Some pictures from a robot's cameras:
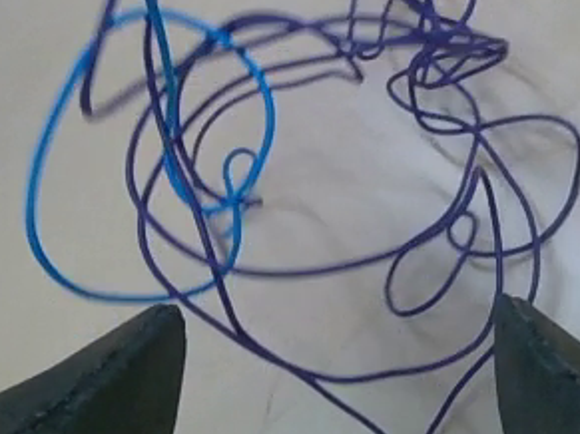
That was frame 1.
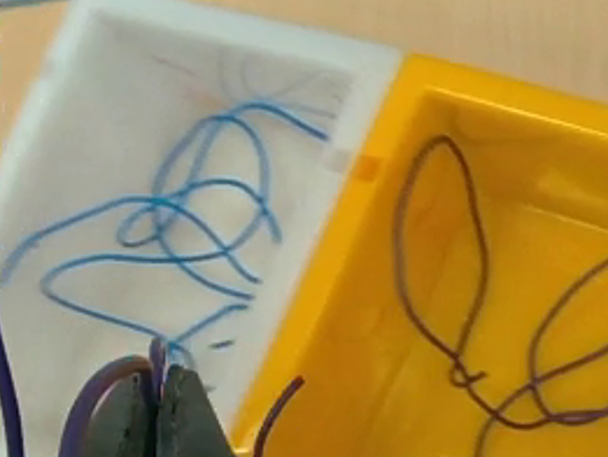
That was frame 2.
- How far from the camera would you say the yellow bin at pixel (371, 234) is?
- Roughly 25.2 cm.
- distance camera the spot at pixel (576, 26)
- Roughly 32.6 cm.
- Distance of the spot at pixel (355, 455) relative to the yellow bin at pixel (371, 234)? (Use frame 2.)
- Roughly 8.5 cm.
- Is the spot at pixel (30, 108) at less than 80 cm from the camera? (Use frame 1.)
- Yep.
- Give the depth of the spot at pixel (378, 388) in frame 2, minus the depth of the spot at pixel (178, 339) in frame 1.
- 14.8 cm.
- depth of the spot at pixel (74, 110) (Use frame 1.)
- Roughly 35.1 cm.
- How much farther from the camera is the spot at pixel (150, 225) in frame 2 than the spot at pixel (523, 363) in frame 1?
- 23.4 cm.
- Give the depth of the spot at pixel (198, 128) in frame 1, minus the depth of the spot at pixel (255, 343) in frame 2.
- 6.5 cm.
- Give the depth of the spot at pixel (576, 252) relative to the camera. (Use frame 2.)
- Roughly 29.7 cm.
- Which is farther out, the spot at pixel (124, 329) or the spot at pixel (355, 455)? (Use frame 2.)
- The spot at pixel (124, 329).
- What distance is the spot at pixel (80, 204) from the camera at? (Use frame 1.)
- Roughly 33.1 cm.
